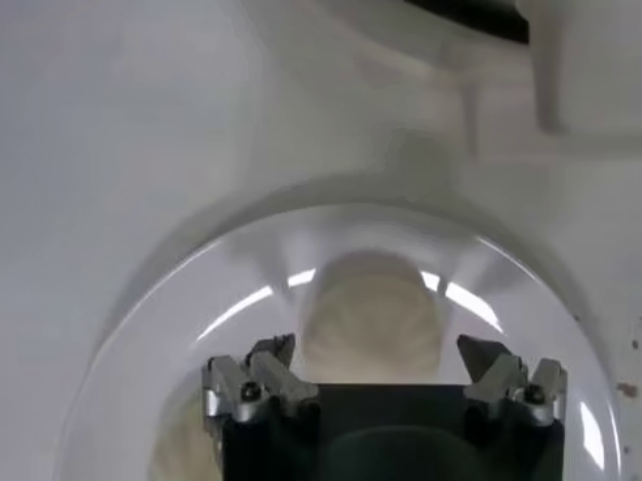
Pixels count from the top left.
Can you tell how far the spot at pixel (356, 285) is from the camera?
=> 0.239 m
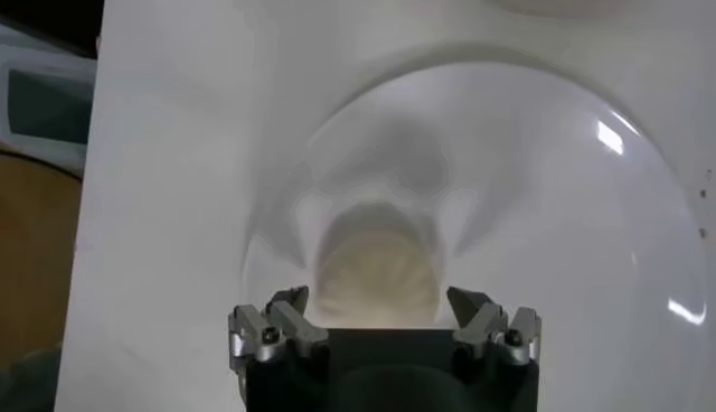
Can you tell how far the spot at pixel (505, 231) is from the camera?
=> 0.258 m
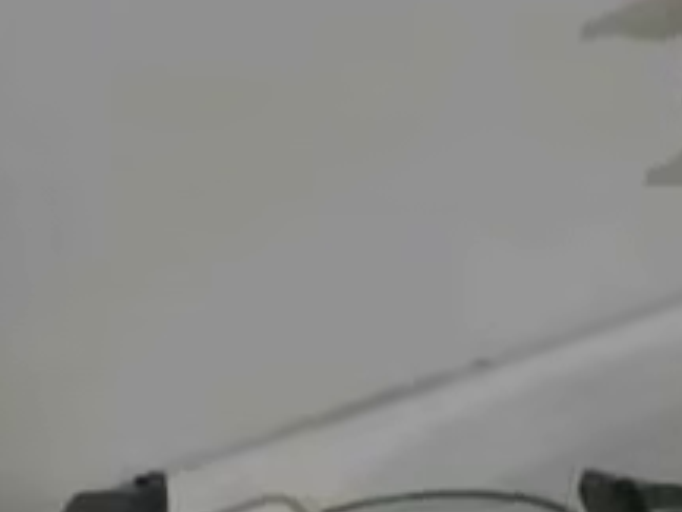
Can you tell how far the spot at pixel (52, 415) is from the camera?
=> 0.736 m
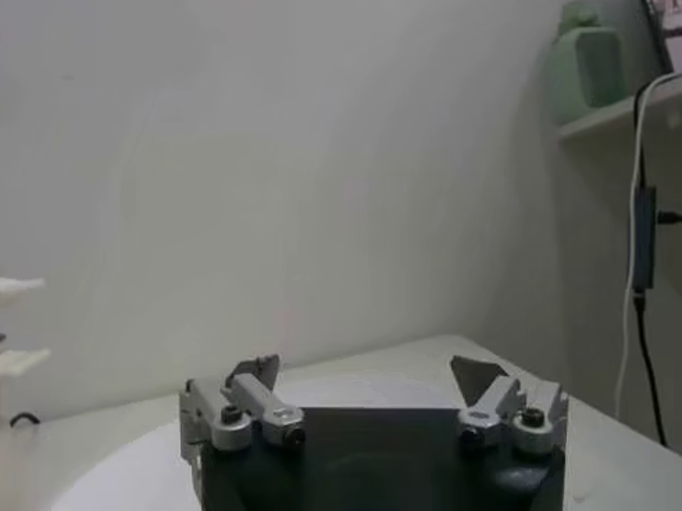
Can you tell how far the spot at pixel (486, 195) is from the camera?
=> 0.737 m
